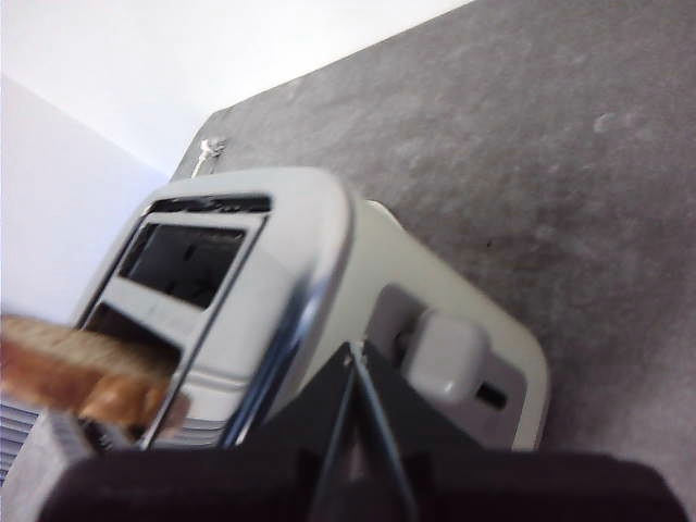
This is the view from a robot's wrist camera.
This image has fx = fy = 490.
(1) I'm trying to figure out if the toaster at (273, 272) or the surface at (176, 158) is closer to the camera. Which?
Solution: The toaster at (273, 272).
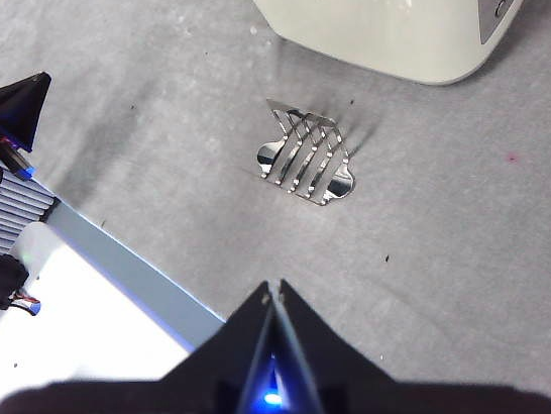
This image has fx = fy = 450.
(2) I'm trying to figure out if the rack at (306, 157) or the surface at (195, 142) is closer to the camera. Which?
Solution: The rack at (306, 157).
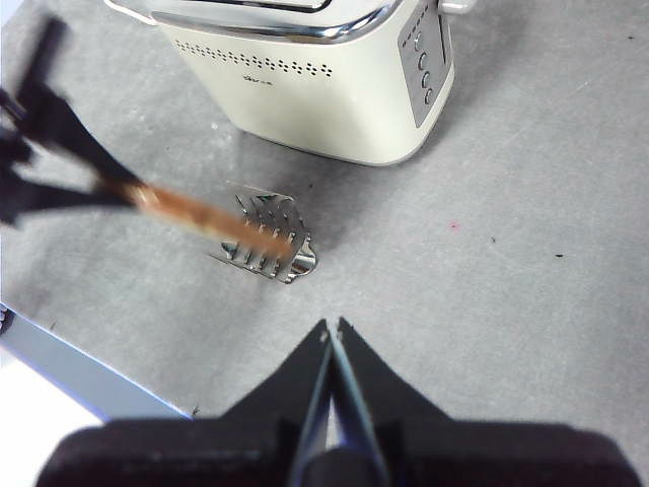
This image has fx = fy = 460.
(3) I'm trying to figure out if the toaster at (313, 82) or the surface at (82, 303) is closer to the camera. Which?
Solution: The toaster at (313, 82).
